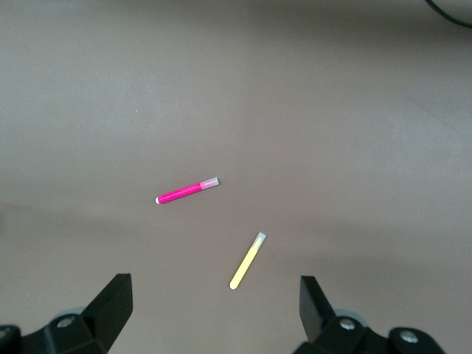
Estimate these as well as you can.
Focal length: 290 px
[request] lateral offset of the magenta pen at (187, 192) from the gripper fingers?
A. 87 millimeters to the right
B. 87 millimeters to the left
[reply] B
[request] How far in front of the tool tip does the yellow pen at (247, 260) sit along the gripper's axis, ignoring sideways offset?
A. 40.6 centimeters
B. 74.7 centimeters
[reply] A
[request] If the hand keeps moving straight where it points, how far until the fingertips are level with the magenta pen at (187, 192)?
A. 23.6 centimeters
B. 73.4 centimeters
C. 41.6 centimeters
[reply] C
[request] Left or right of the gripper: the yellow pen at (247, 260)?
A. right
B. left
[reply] A
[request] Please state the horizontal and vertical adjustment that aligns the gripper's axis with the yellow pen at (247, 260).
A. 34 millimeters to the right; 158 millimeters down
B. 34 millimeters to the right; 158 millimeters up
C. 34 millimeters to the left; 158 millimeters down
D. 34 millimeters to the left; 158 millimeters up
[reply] A
